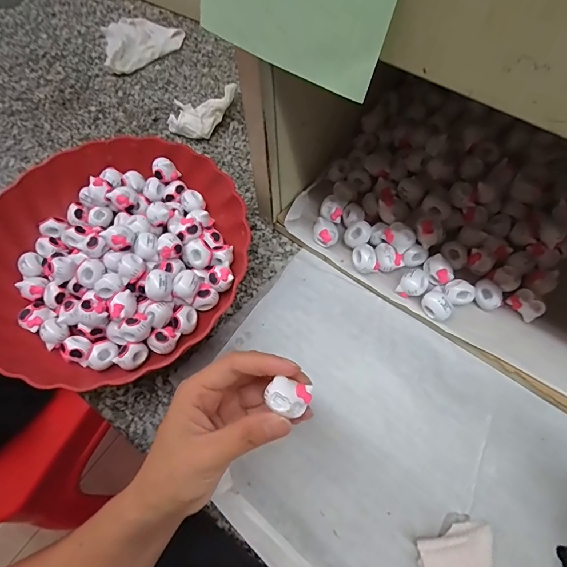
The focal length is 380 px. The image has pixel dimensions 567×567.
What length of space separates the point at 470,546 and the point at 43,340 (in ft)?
1.210

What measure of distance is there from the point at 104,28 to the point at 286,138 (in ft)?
1.524

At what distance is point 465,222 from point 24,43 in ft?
2.201

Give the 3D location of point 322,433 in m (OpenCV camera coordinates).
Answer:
(0.031, 0.119, 0.305)

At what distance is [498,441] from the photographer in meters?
0.296

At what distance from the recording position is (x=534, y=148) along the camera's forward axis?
36.0 centimetres

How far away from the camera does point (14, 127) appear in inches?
19.35

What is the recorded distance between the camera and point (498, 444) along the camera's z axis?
0.295m

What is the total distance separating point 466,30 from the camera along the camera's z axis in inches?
5.71

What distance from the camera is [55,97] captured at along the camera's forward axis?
1.678 feet

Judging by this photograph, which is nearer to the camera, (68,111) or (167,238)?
(167,238)

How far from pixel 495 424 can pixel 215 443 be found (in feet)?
0.727

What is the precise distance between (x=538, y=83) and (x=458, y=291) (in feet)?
0.662

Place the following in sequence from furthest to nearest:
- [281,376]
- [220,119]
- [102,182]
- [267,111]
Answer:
1. [220,119]
2. [102,182]
3. [267,111]
4. [281,376]

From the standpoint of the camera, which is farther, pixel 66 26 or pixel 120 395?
pixel 66 26

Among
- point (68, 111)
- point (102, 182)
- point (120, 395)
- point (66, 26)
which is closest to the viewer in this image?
point (120, 395)

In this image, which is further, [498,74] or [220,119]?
[220,119]

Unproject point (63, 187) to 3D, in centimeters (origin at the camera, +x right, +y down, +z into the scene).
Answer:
(-22.2, -9.7, 38.8)

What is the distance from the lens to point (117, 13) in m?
0.597

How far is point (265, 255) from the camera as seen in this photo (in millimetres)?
383

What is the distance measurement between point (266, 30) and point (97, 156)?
27.6cm

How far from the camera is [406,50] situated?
0.533 feet

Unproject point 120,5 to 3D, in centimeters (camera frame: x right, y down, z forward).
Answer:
(-25.7, -43.9, 60.5)
